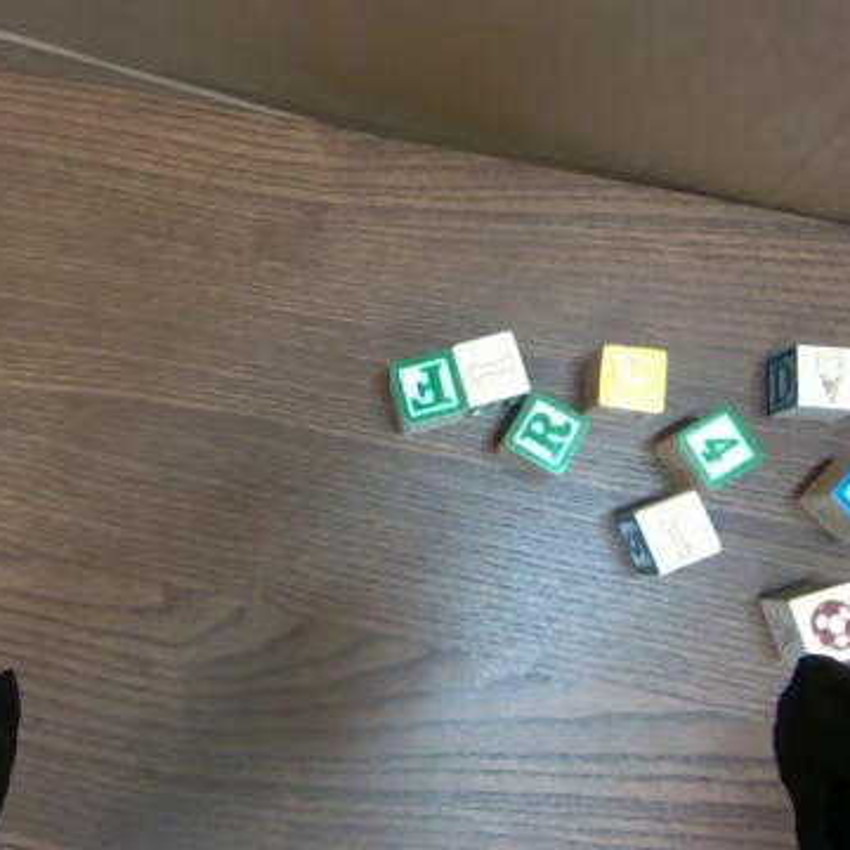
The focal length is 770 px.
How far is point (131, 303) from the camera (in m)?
0.398
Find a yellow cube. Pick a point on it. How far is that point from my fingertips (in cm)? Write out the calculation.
Where the fingertips would meet: at (360, 698), depth ~ 9.5 cm
Yellow cube: at (631, 367), depth ~ 35.6 cm
Forward = object depth - fingertip depth = 35.6 - 9.5 = 26.1 cm
Right of the fingertips ~ 12.3 cm
Down from the fingertips ~ -6.1 cm
Straight-line distance = sqrt(forward**2 + right**2 + down**2) = sqrt(26.1**2 + 12.3**2 + (-6.1)**2) = 29.5 cm
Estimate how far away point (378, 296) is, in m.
0.397
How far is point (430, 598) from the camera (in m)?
0.368
